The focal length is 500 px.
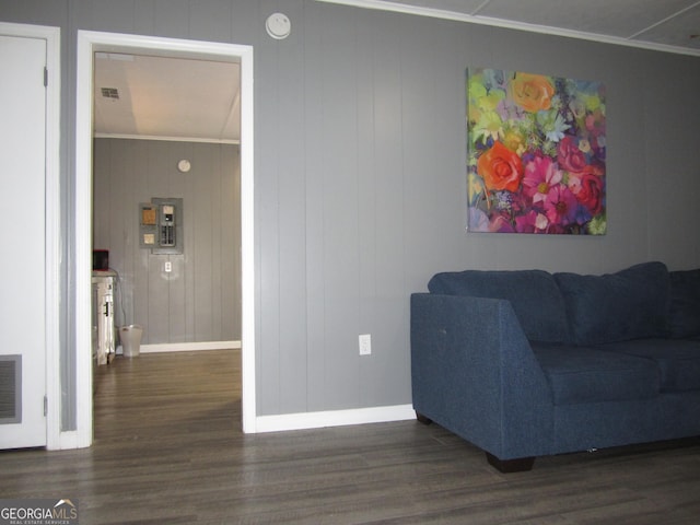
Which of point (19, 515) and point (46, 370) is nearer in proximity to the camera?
point (19, 515)

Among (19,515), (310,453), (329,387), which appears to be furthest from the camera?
(329,387)

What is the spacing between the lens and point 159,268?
19.3 ft

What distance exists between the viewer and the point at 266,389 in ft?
8.94

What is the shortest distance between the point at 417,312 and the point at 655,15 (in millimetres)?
2411

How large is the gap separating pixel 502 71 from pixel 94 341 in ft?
11.7

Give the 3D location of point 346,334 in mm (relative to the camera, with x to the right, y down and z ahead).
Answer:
(-22, 409, 2850)

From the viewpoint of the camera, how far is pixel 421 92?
9.90 ft

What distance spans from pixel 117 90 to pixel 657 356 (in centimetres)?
459

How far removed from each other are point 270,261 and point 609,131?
246cm

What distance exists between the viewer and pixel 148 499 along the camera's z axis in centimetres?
188

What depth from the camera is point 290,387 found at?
109 inches

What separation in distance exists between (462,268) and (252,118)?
59.4 inches

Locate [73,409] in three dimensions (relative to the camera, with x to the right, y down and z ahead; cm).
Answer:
(-137, 73, 248)

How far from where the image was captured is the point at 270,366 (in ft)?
8.96

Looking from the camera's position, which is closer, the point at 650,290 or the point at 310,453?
the point at 310,453

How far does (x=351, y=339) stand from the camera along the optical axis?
286 centimetres

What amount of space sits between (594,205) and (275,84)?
86.3 inches

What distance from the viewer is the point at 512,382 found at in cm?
204

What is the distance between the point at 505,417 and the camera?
2.03m

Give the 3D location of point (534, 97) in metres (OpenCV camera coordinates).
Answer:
(1.18, -1.05, 3.19)

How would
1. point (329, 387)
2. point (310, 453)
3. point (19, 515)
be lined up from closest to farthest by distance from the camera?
point (19, 515) → point (310, 453) → point (329, 387)

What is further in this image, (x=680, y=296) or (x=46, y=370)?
(x=680, y=296)
